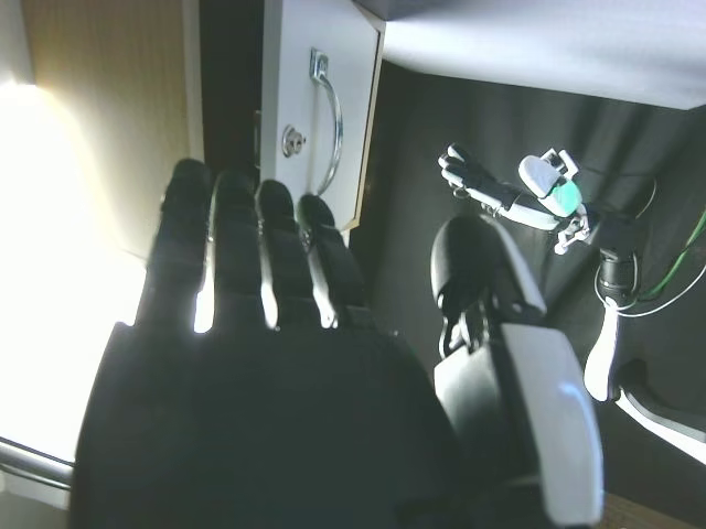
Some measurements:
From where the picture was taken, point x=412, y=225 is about 1134 millimetres away.
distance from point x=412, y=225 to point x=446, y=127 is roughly 305 millimetres
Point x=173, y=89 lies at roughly 263 millimetres from the camera.
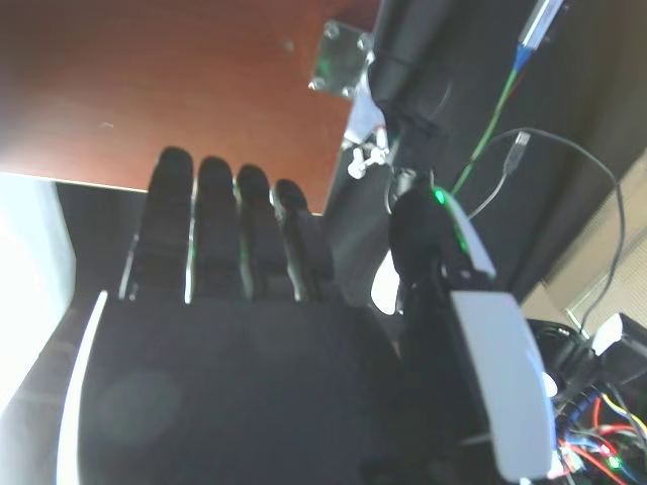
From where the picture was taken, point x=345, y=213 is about 966 millimetres away.
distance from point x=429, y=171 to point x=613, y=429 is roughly 361 millimetres
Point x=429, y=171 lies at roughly 422 millimetres from the camera.
